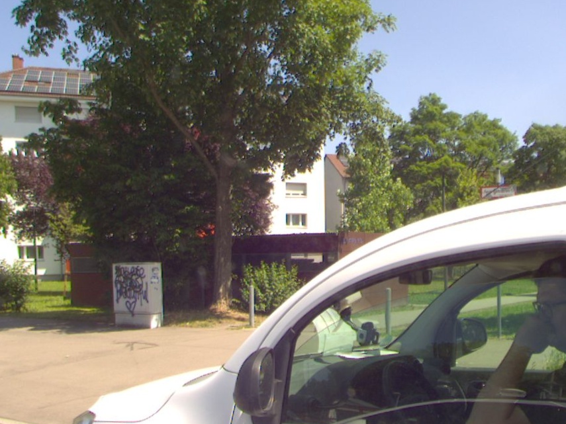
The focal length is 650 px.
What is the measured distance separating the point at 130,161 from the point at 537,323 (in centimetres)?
1497

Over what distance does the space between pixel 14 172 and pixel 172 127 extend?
18.3 metres

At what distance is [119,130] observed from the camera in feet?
56.4

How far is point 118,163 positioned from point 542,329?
50.7 ft

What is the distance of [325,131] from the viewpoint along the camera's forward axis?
16.4 m

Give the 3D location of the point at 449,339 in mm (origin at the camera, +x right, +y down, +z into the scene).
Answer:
(857, 629, 3279)

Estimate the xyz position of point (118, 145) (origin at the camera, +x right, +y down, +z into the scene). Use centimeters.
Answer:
(-419, -162, 1694)

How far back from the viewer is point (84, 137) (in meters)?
16.7

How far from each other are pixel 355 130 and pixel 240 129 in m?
4.43

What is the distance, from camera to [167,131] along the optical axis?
1577 cm

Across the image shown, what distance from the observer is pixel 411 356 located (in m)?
3.30

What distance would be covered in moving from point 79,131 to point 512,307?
53.5 feet

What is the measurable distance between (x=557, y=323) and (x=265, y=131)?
15.0 m

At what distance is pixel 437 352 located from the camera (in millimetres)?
3366

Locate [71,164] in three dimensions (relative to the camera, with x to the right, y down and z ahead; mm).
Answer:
(-5312, -1124, 16647)

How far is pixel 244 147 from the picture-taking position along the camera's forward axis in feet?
51.6

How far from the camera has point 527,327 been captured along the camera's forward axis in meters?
1.80

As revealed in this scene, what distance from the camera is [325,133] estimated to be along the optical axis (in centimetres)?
1643
